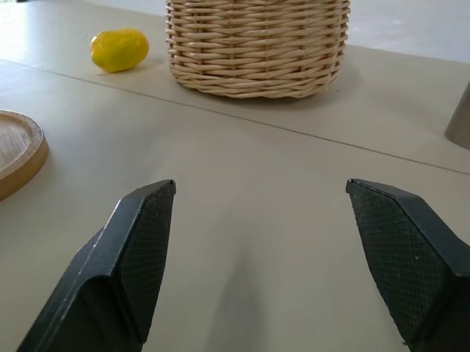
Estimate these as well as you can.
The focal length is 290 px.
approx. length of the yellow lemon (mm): 70
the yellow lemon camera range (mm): 342
